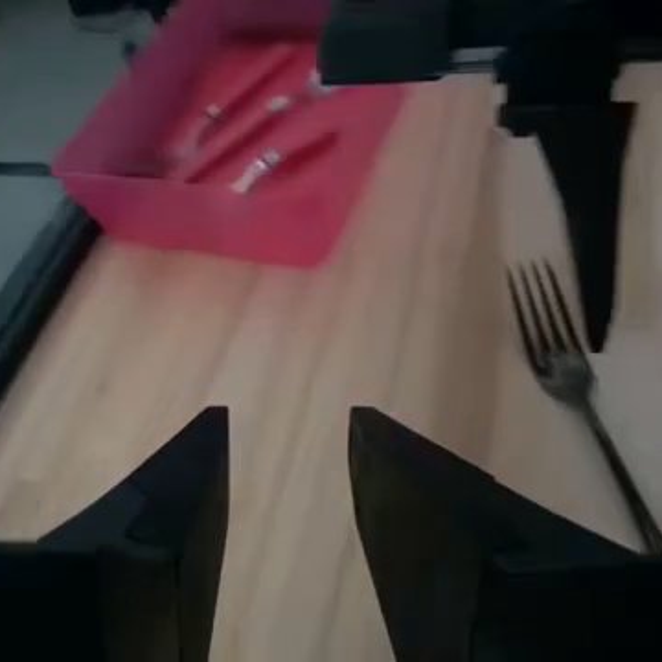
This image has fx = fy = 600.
Should the operator aim the camera further left or right to frame the handle at pixel (640, 513) in the middle?

Right

If this photo were cropped to just its left half, would most of the handle at pixel (640, 513) survive the crop?

No

If the gripper must move away from the grey fork at pixel (556, 355), should it shift right or left in this view?

Left

A stop to keep the grey fork at pixel (556, 355) from being dragged toward the gripper should go on which side of the grey fork at pixel (556, 355), left or right, in the camera's view?

Left

